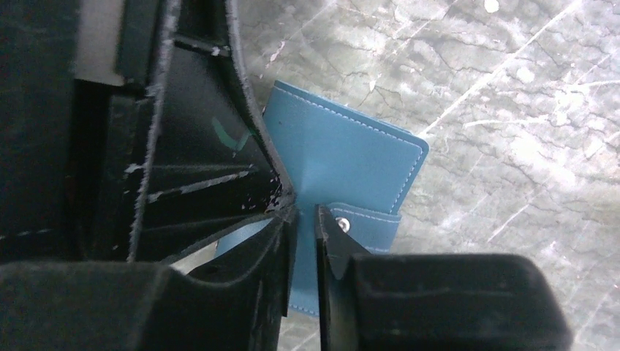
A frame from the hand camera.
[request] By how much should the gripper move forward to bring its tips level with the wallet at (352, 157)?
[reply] 1.9 cm
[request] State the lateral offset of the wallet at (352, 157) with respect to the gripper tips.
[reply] right: 2.2 cm
